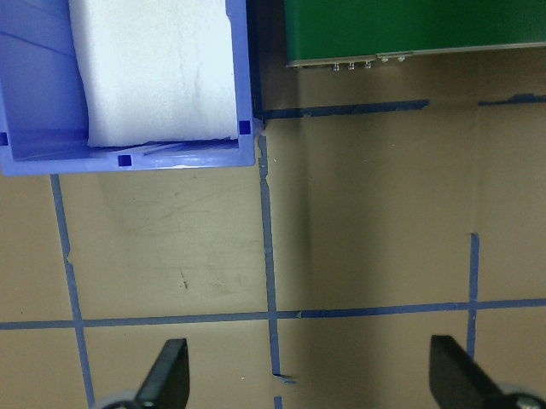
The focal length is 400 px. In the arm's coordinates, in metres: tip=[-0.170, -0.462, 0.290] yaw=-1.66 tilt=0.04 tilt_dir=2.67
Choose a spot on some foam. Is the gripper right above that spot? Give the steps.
Foam: at (156, 57)
Going straight down, the gripper lands at: (291, 216)
Error right in the picture: about -0.133 m
Error up in the picture: about 0.172 m
Picture right, in the arm's axes = (cos(yaw), sin(yaw)) = (cos(-1.66), sin(-1.66)) = (-0.089, -0.996)
Picture up, in the arm's axes = (-sin(yaw), cos(yaw)) = (0.996, -0.089)
Move = error right * picture right + error up * picture up = -0.133 * (-0.089, -0.996) + 0.172 * (0.996, -0.089) = (0.183, 0.117) m
Target = tip + move = (-0.170, -0.462) + (0.183, 0.117) = (0.013, -0.345) m
Distance to move = sqrt(0.183^2 + 0.117^2) = 0.217 m
Lined up (within 0.02 m)? 0.217 >= 0.02, so no
